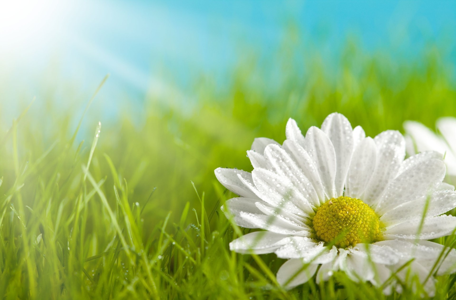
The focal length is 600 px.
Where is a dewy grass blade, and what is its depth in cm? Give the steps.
Location: (93, 146)
Endpoints: (84, 180), (100, 121)
Size in pixels = sqrt((100 - 84)^2 + (180 - 121)^2) = 61 px
Actual size ≈ 1.6 cm
Distance from the camera = focal length * actual size / size in pixels = 600 * 1.6 / 61 = 15.7 cm
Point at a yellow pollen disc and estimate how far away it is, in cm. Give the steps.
Location: (346, 222)
Endpoints: (313, 218), (380, 226)
Size in pixels = sqrt((380 - 313)^2 + (226 - 218)^2) = 67 px
Actual size ≈ 1.6 cm
Distance from the camera = focal length * actual size / size in pixels = 600 * 1.6 / 67 = 14.3 cm
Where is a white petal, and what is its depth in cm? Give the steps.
Location: (339, 145)
Endpoints: (337, 112), (341, 194)
Size in pixels = sqrt((341 - 337)^2 + (194 - 112)^2) = 82 px
Actual size ≈ 2.2 cm
Distance from the camera = focal length * actual size / size in pixels = 600 * 2.2 / 82 = 16.1 cm
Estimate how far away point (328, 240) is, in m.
0.143
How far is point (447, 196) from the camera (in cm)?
14.3
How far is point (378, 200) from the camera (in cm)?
15.5
